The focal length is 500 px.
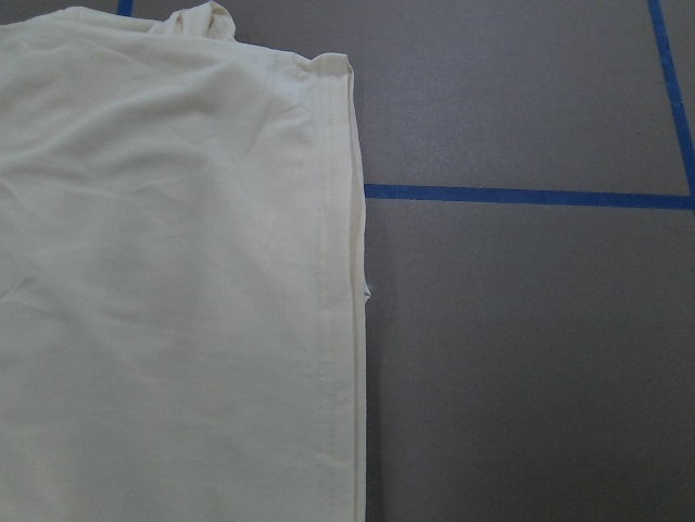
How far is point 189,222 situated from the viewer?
304 millimetres

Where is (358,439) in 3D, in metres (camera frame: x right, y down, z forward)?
(0.005, 0.098, 0.272)

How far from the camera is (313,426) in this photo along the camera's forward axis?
0.272 metres

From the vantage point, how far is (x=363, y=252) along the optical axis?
300 millimetres

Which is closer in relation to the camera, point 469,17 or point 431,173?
point 431,173

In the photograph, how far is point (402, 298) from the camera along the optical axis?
300 millimetres

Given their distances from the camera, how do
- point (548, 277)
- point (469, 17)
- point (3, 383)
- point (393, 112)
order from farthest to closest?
point (469, 17) → point (393, 112) → point (548, 277) → point (3, 383)

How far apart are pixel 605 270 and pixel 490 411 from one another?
11.8 centimetres

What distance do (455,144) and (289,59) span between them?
0.413ft

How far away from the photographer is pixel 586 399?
290 mm

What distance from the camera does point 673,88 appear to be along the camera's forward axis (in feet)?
1.193

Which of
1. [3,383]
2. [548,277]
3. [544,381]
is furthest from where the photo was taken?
[548,277]

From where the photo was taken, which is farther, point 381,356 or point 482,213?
point 482,213

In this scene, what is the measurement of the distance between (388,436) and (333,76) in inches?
9.17

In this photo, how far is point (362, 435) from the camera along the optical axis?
0.273 meters

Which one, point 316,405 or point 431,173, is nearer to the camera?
point 316,405

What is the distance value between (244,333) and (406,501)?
0.126 m

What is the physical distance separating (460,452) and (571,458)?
63mm

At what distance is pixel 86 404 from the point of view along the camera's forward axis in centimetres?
25.6

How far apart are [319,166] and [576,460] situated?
0.227 m

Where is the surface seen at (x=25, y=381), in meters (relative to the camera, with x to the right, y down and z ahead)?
(-0.166, 0.062, 0.257)

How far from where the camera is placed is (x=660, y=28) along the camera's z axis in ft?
1.249

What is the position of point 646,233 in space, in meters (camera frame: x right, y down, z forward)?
(0.193, -0.017, 0.325)
